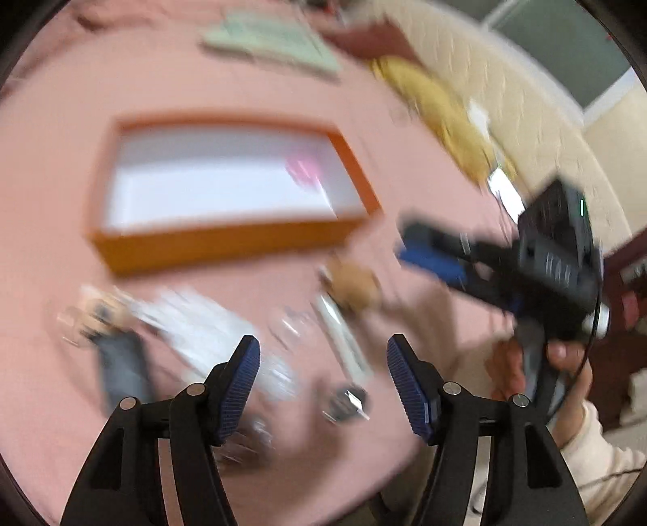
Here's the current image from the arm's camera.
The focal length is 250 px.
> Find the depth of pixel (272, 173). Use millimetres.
261 millimetres
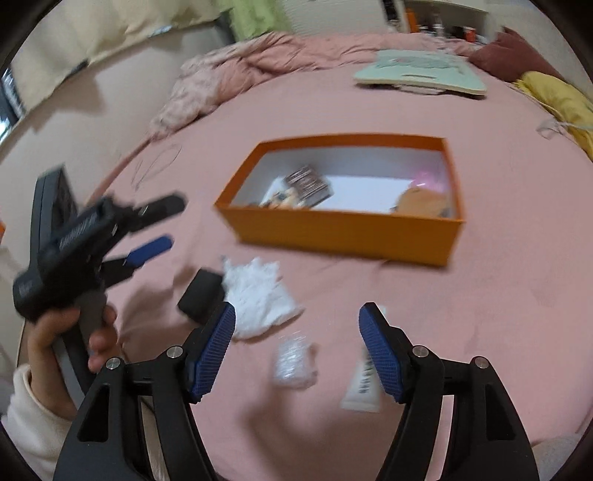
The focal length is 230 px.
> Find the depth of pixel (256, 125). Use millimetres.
520 millimetres
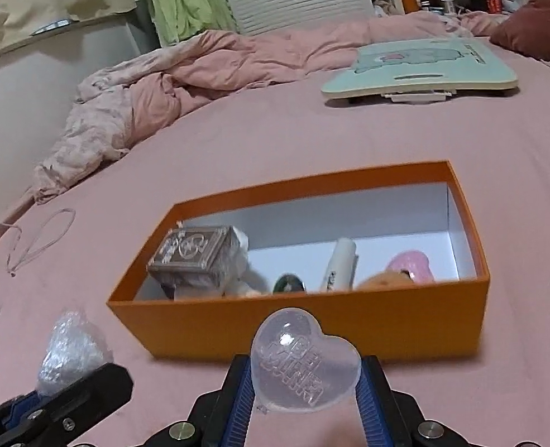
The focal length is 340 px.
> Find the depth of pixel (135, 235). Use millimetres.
459 millimetres
